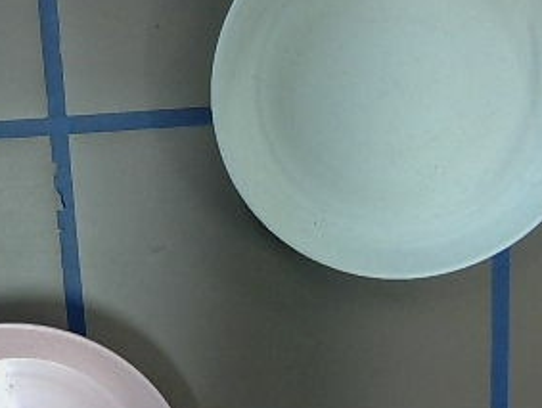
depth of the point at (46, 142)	473 mm
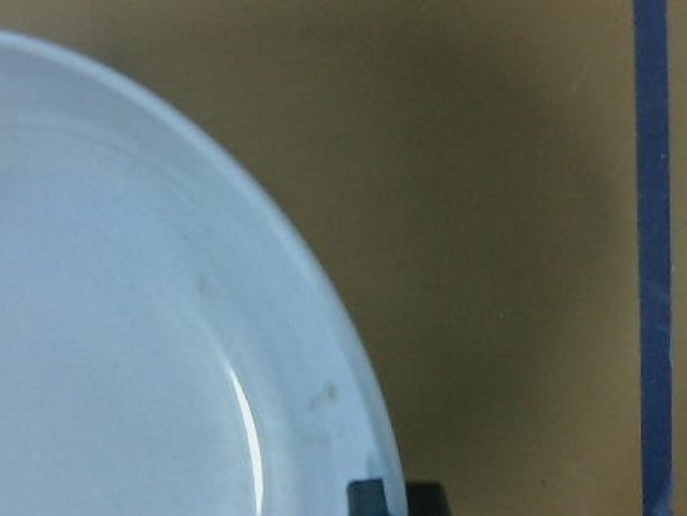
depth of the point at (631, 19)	238 mm
